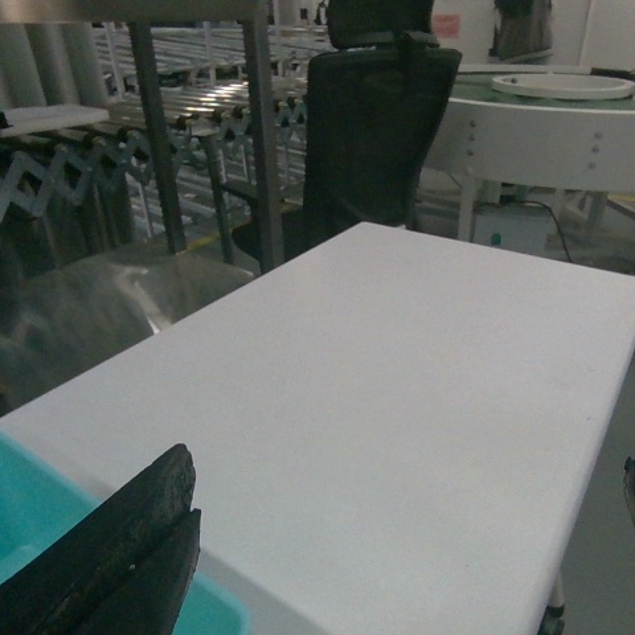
The sideways correction needed to align the end effector with the blue box is 242 mm to the left.
Judging by the wrist camera, the tool tip reaches alignment with the blue box by moving down.
From where the picture was taken, the blue box is about 350 mm away.
